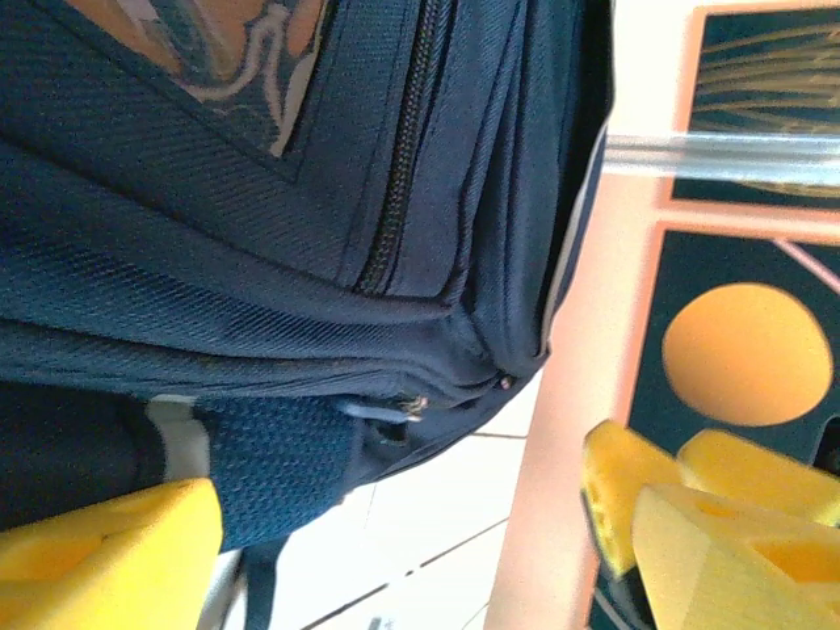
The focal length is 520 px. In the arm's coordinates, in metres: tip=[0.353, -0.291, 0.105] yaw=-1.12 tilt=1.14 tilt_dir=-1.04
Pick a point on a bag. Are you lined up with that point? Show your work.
Bag: at (302, 215)
Going straight down, the gripper lands at: (219, 438)
Error right in the picture ≈ 0.009 m
Error up in the picture ≈ 0.049 m
Picture right, in the arm's axes = (cos(yaw), sin(yaw)) = (cos(-1.12), sin(-1.12)) = (0.436, -0.900)
Picture up, in the arm's axes = (-sin(yaw), cos(yaw)) = (0.900, 0.436)
Move = error right × picture right + error up × picture up = 0.009 × (0.436, -0.900) + 0.049 × (0.900, 0.436) = (0.048, 0.013) m
Goal = tip + move = (0.353, -0.291) + (0.048, 0.013) = (0.401, -0.278) m
Distance to move = √(0.048² + 0.013²) = 0.050 m
Lined up (within 0.02 m)? 0.050 ≥ 0.02, so no
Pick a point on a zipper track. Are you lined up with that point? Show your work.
Zipper track: at (391, 219)
Going straight down, the gripper lands at: (219, 438)
Error right in the picture ≈ 0.032 m
Error up in the picture ≈ 0.043 m
Picture right, in the arm's axes = (cos(yaw), sin(yaw)) = (cos(-1.12), sin(-1.12)) = (0.436, -0.900)
Picture up, in the arm's axes = (-sin(yaw), cos(yaw)) = (0.900, 0.436)
Move = error right × picture right + error up × picture up = 0.032 × (0.436, -0.900) + 0.043 × (0.900, 0.436) = (0.053, -0.010) m
Goal = tip + move = (0.353, -0.291) + (0.053, -0.010) = (0.406, -0.301) m
Distance to move = √(0.053² + (-0.010)²) = 0.054 m
Lined up (within 0.02 m)? 0.054 ≥ 0.02, so no
